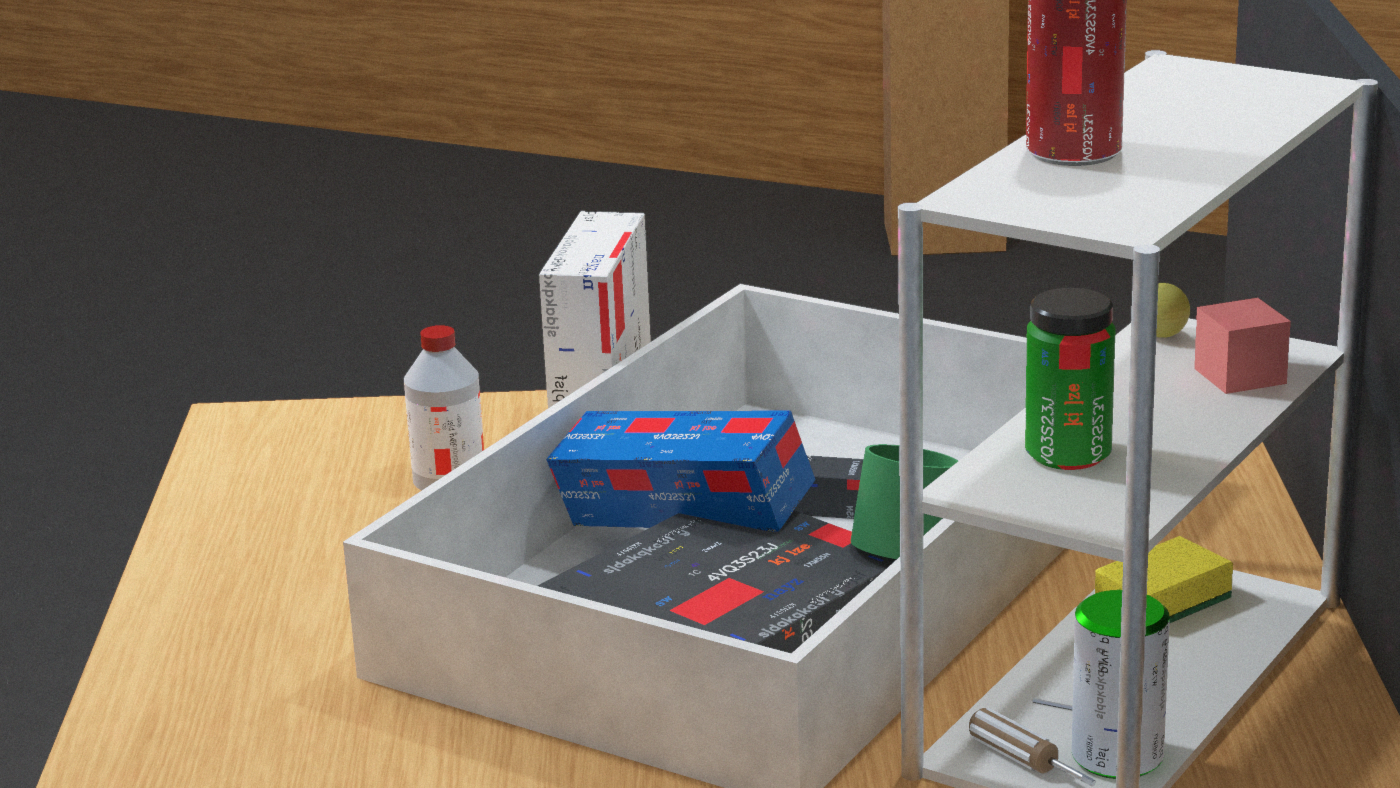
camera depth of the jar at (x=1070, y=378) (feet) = 5.9
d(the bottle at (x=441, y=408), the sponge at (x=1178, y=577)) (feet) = 2.2
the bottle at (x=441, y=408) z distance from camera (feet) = 7.6
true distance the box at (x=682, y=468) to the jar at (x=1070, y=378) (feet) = 1.4
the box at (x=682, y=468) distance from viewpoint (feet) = 6.9
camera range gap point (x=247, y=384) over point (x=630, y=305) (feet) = 7.8
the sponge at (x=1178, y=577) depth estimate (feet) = 6.8
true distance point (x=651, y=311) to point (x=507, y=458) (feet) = 9.4
